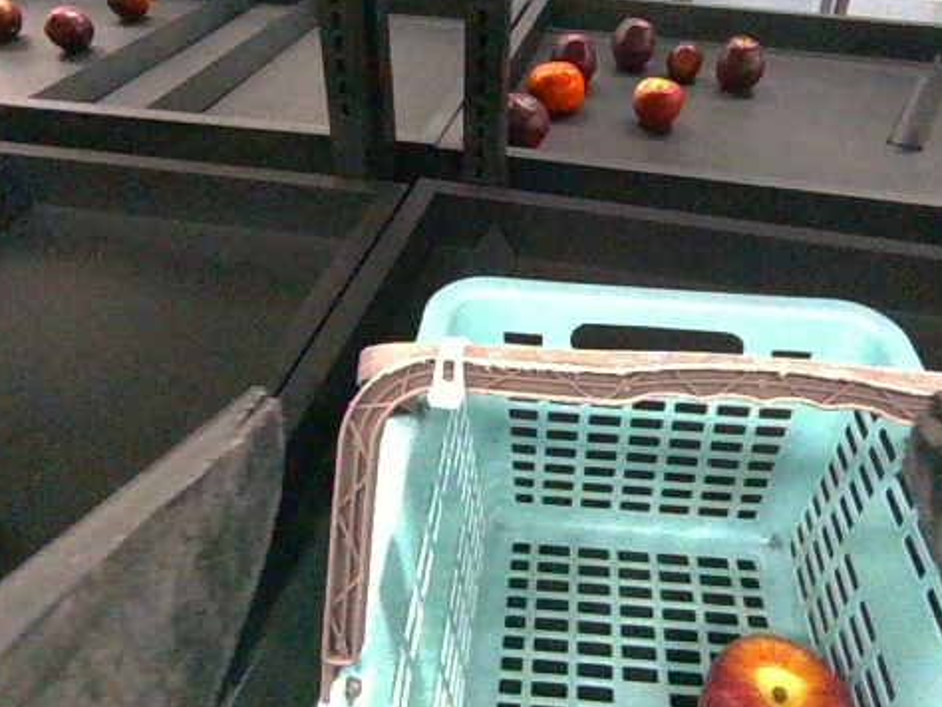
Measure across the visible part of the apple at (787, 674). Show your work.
Actual size ≈ 6.6 cm
Edge pixels: (708, 674), (833, 674)
Apparent size = 833 − 708 = 125 px
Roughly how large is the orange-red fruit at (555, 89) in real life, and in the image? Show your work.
Actual size ≈ 9.2 cm
Edge pixels: (527, 89), (585, 89)
Apparent size = 585 − 527 = 58 px
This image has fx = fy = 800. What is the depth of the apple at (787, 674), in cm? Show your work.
Depth = focal length × actual size ÷ apparent size = 800 × 6.6 ÷ 125 = 42.2 cm
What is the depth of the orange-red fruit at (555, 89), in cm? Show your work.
Depth = focal length × actual size ÷ apparent size = 800 × 9.2 ÷ 58 = 126.9 cm
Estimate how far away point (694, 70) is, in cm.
137.6
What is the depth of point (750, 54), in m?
1.308
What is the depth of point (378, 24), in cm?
84.3
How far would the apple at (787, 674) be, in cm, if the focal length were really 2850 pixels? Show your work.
Depth = focal length × actual size ÷ apparent size = 2850 × 6.6 ÷ 125 = 150.5 cm
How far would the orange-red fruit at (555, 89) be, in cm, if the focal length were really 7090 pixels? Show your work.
Depth = focal length × actual size ÷ apparent size = 7090 × 9.2 ÷ 58 = 1124.6 cm
